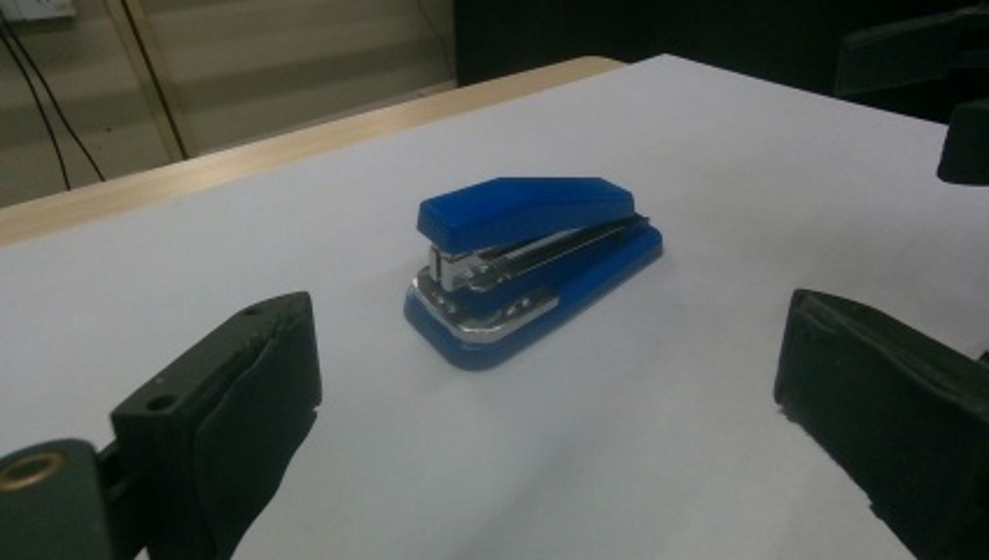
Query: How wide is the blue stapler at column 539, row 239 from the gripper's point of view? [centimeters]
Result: around 6.9cm
